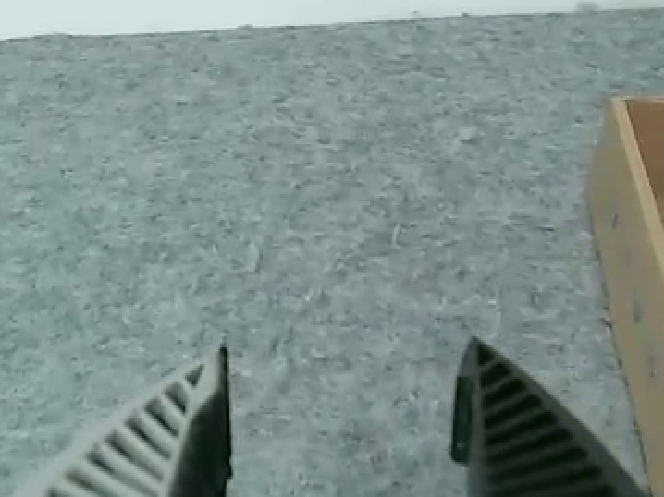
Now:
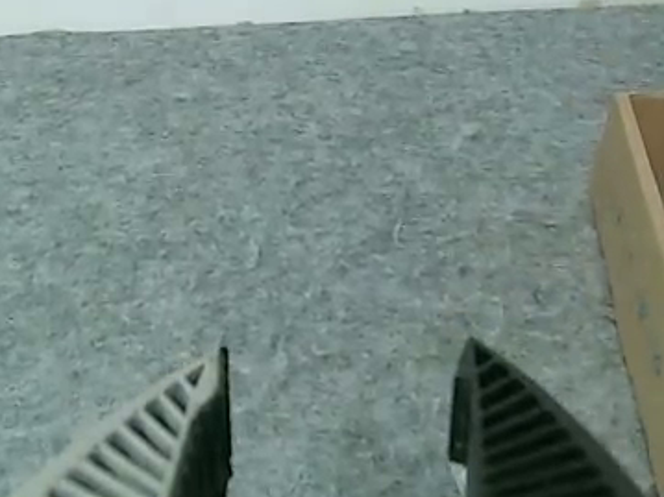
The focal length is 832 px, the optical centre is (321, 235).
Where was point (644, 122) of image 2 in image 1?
[639, 127]
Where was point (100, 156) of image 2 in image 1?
[102, 159]
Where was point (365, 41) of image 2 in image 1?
[364, 45]
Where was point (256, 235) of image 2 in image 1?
[256, 238]
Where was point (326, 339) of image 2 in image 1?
[325, 341]
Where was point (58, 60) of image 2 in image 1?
[60, 63]
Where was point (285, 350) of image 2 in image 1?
[285, 352]
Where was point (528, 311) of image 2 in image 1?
[525, 314]
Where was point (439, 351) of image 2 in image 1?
[437, 354]
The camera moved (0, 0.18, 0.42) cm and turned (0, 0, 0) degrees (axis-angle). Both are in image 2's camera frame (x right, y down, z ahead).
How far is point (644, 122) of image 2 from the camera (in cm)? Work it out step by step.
Match in image 1: (639, 127)
Lens distortion: small
With the camera's turn undone = (639, 127) rotated by (0, 0, 0) degrees = (639, 127)
Shift in x = 639 - 644 = -5 px, too small to triangulate
Estimated depth ~ 36.4 cm
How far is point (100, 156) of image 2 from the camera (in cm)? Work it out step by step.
Match in image 1: (102, 159)
Lens distortion: small
With the camera's turn undone = (102, 159) rotated by (0, 0, 0) degrees = (102, 159)
Shift in y = 159 - 156 = 3 px, too small to triangulate
Estimated depth ~ 42.4 cm
